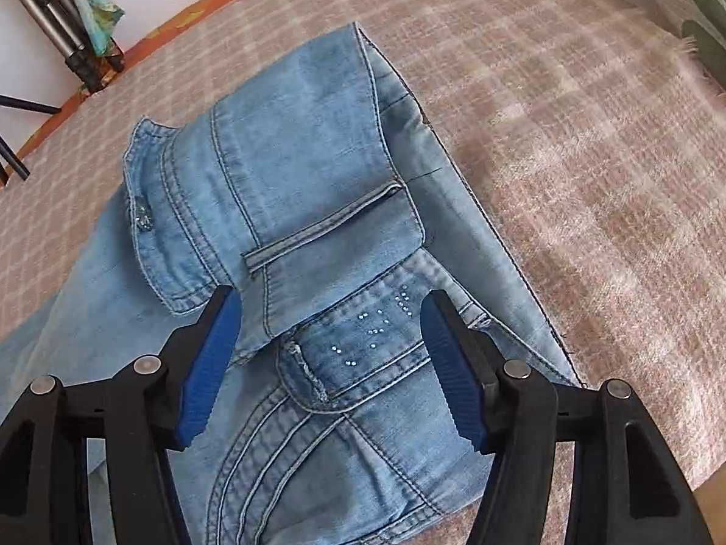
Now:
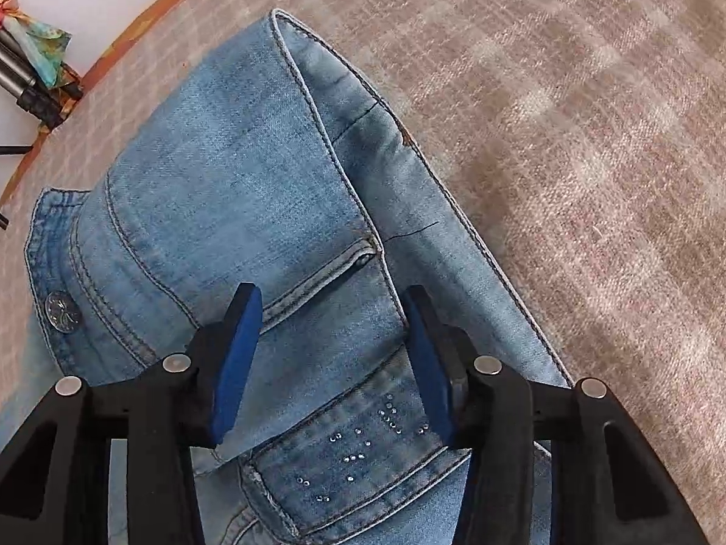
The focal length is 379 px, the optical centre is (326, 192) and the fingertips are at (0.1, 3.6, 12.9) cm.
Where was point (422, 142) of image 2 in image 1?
[431, 129]
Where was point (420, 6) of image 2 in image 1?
[439, 38]
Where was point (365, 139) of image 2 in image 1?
[397, 116]
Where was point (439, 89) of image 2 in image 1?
[447, 96]
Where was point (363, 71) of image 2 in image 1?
[401, 73]
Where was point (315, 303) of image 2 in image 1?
[357, 217]
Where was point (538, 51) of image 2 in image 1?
[520, 79]
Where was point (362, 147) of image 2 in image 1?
[394, 122]
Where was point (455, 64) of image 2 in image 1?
[460, 82]
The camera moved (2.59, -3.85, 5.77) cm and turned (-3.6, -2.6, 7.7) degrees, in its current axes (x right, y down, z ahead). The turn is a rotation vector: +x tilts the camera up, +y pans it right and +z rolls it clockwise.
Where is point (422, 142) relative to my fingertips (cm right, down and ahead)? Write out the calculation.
Same point in image 1: (431, 129)
Lens distortion: small
Corrected for the turn = (431, 129) rotated by (3.6, 2.6, -7.7) degrees = (440, 88)
Shift in y = 88 - 142 = -54 px
Pixels from centre = 88 - 192 = -104 px
Depth = (focal length · move down - pixels from centre · move ahead) / shift = (379 · (-3.85) - (-104) · 5.77) / (-54) = (-1459.15 - (-600.08)) / (-54) = -859.07 / (-54) = 15.9 cm
Right of the camera = (x - centre x) · depth / focal length = (422 - 326) · 15.9 / 379 = 4.0 cm
Down from the camera = (y - centre y) · depth / focal length = (142 - 192) · 15.9 / 379 = -2.1 cm
Offset = (right, down, depth) - fingertips = (4.0, -2.1, 15.9) - (0.1, 3.6, 12.9) = (3.9, -5.7, 3.0) cm
Between the fingers? no
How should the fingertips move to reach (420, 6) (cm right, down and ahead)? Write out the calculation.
Same point in image 1: (439, 38)
Lens distortion: too large to triangulate
Estimated depth ≈ 18.0 cm
Right of the camera ≈ 5.0 cm
Down from the camera ≈ -9.9 cm
Offset = (right, down, depth) - fingertips = (5.0, -9.9, 18.0) - (0.1, 3.6, 12.9) = (4.9, -13.5, 5.1) cm
Between the fingers? no
